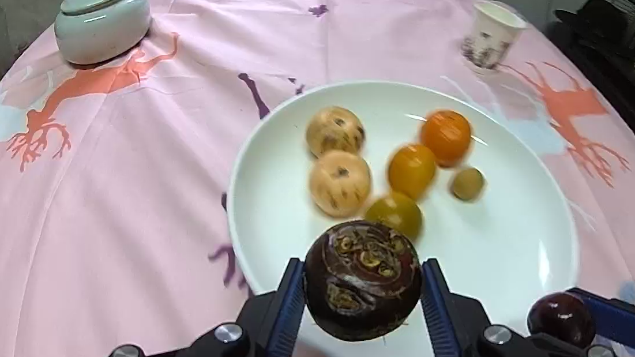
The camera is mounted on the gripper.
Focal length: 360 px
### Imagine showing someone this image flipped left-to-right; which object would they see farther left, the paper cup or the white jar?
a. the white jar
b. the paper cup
b.

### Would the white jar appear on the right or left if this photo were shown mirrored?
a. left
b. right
b.

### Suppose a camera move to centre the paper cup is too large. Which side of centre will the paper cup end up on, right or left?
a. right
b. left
b.

